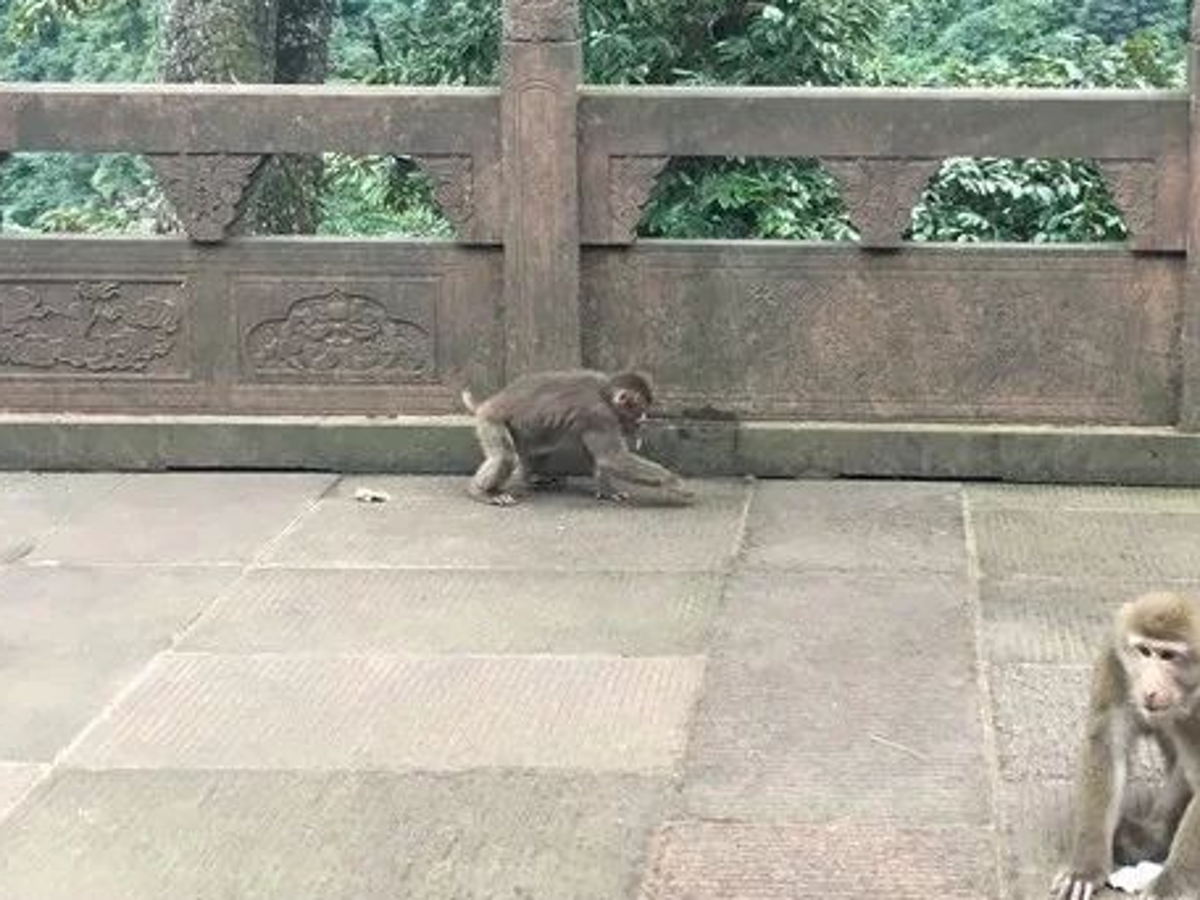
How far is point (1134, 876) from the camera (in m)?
3.273
